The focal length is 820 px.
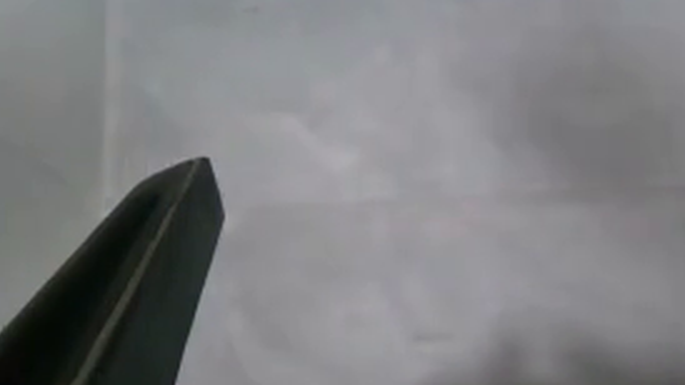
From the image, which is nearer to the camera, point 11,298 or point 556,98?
point 11,298

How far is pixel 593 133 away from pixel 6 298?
0.530 m

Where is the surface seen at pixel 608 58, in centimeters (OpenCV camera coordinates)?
(27.1, -13.7, 80.3)

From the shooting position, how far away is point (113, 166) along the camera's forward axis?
2.652 ft

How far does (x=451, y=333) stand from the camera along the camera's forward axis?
74.6 centimetres

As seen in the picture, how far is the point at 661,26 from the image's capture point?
80.7 cm

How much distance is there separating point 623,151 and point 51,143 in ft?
1.686

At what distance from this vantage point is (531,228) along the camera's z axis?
765mm

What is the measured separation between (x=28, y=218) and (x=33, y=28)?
5.86 inches

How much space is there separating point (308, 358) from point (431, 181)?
0.665 ft

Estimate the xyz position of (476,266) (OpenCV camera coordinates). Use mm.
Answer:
(128, 69, 760)

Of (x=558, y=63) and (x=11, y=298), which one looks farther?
(x=558, y=63)

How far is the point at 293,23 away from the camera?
0.838m

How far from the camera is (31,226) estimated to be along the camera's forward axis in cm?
65.1

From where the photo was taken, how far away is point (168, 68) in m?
0.834

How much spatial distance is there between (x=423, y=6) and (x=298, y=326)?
0.344m

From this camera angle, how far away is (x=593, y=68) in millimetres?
802

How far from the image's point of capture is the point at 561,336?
736 millimetres

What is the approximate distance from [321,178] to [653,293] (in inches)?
13.23

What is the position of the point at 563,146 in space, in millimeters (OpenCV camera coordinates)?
(219, -46, 784)
